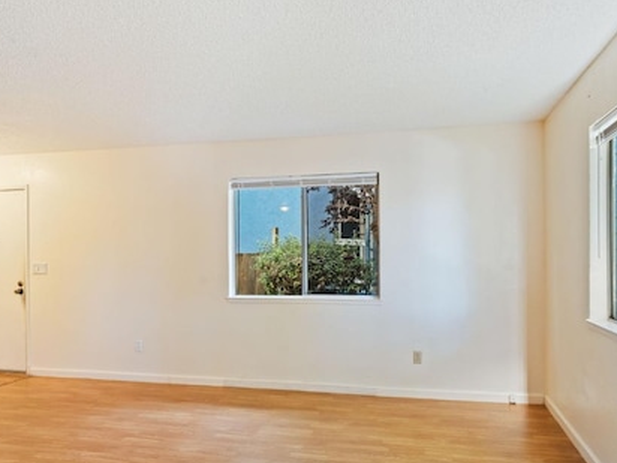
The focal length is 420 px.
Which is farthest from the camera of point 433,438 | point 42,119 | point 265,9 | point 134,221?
point 134,221

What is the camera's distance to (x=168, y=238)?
173 inches

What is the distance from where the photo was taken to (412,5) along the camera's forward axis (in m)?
1.95

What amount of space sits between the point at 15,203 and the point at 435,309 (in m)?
4.65

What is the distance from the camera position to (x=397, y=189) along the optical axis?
3.83 meters

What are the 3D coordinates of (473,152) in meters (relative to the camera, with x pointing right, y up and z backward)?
(1.49, 0.70, -3.68)

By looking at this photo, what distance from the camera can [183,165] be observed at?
4410 millimetres

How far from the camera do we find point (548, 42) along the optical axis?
7.39 ft

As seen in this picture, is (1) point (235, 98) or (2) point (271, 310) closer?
(1) point (235, 98)

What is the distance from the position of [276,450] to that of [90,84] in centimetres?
272

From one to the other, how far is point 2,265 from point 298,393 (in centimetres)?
367

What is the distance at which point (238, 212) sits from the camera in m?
4.35

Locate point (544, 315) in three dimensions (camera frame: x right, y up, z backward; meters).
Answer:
(2.06, -0.73, -3.43)

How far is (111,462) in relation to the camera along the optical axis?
2591 mm

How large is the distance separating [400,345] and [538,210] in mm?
1706

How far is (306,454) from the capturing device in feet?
8.50

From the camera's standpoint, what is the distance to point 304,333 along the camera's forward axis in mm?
3972

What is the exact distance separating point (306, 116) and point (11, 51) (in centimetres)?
191

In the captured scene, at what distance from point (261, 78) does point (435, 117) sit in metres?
1.53

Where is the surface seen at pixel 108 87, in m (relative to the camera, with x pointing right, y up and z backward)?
(-1.34, 0.96, -3.00)

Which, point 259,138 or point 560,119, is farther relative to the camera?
point 259,138

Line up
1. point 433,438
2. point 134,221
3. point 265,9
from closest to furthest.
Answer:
point 265,9, point 433,438, point 134,221

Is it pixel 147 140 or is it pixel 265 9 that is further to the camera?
pixel 147 140
